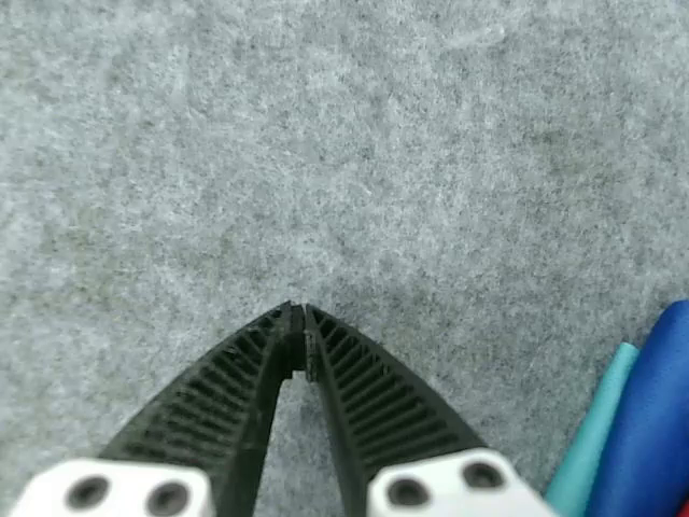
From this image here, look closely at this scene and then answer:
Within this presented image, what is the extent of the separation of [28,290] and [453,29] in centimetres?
14.5

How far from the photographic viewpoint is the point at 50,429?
130mm

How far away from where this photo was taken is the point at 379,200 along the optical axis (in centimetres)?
14.4

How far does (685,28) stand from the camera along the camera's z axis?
0.162m

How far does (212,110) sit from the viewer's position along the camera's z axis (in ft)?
0.463

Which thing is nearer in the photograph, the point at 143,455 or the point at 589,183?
the point at 143,455

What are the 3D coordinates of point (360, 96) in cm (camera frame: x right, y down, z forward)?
(0.6, -4.6, 14.6)

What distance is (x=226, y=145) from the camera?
0.462 feet

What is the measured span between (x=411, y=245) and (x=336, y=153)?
3.5 cm

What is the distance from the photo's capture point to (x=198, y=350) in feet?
0.444

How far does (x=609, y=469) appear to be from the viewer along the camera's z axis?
0.433 ft

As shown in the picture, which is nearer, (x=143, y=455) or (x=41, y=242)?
(x=143, y=455)

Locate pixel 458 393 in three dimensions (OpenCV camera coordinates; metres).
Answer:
(0.035, 0.041, 0.143)

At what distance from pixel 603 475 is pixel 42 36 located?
19.8 centimetres

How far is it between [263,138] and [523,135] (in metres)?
0.080

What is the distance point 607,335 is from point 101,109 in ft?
0.532

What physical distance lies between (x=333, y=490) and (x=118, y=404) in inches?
2.48

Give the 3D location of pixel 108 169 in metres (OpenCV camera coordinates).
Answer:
(-0.064, -0.023, 0.137)

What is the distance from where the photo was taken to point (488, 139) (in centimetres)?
15.0

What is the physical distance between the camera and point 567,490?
0.136m
